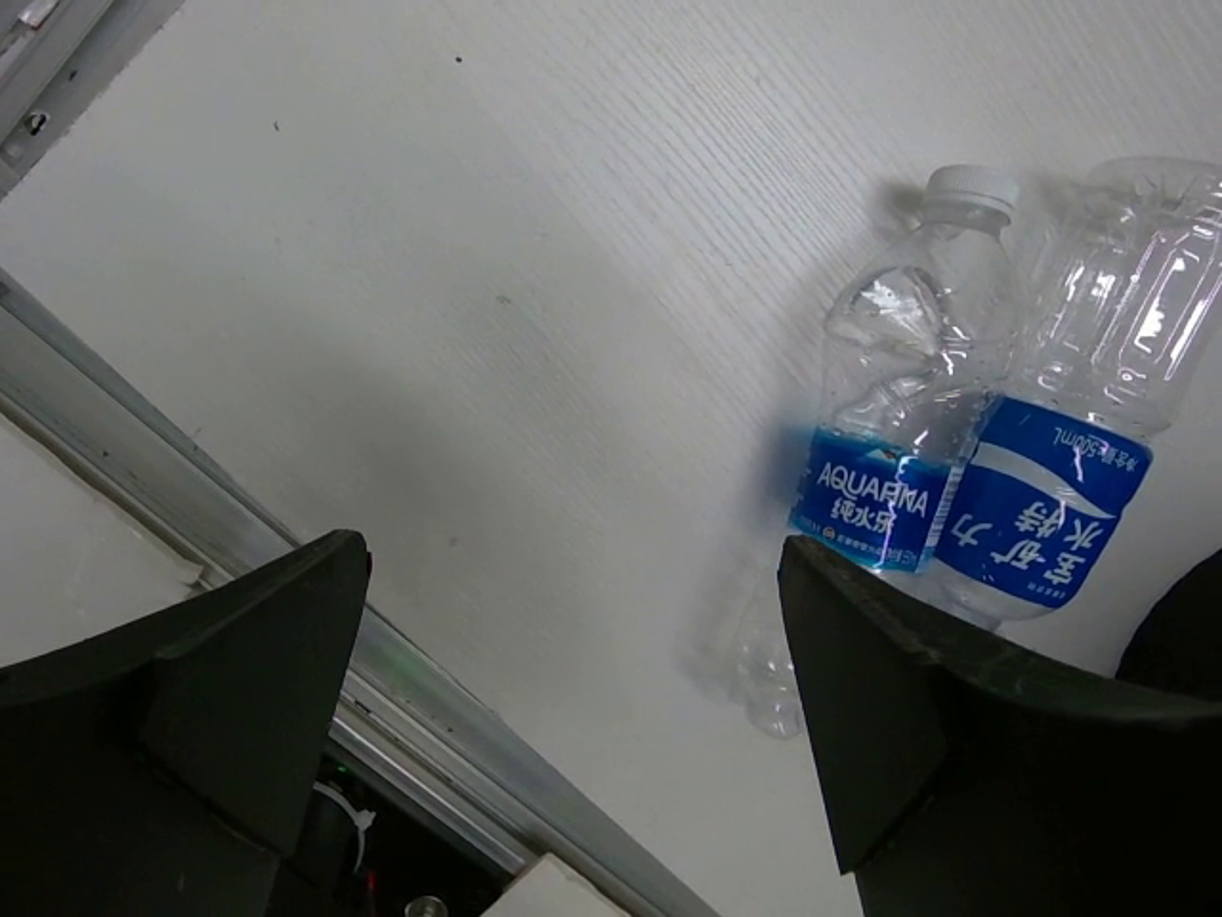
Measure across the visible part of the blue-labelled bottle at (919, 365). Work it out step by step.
Physical span ≈ 7.1 cm
Edge pixels: (824, 327), (987, 393)
Apparent span = √((987 − 824)² + (393 − 327)²) = 176 px
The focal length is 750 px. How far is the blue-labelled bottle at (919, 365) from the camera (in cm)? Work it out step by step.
Distance from the camera = focal length × physical span ÷ apparent span = 750 × 7.1 ÷ 176 = 30.3 cm
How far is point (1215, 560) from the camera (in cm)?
34.7
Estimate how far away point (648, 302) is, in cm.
30.5
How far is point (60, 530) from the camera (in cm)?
30.6
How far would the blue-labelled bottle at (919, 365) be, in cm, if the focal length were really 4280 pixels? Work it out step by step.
Distance from the camera = focal length × physical span ÷ apparent span = 4280 × 7.1 ÷ 176 = 172.7 cm
